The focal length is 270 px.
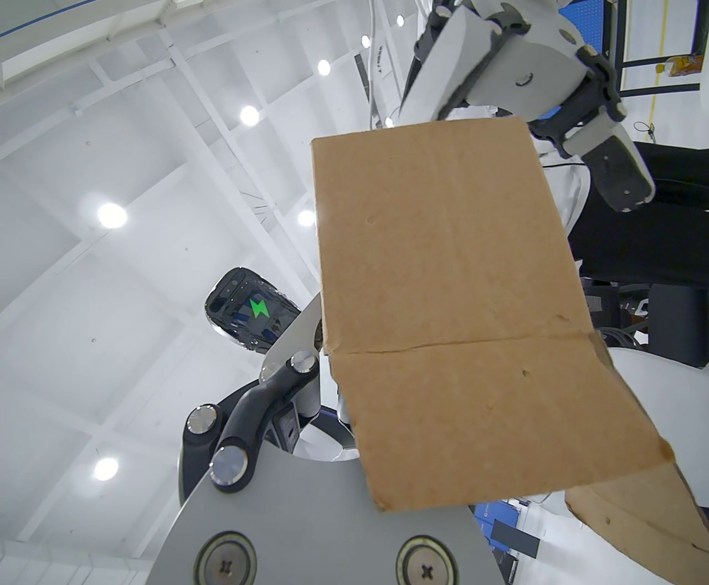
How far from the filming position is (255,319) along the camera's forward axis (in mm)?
582

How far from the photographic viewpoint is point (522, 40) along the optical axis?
0.345 feet

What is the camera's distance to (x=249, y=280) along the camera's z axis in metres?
0.601

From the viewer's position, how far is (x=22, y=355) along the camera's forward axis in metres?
2.851

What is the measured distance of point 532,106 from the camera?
137mm

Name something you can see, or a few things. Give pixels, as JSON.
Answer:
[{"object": "carton", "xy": [442, 277]}]

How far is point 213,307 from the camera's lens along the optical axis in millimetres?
572
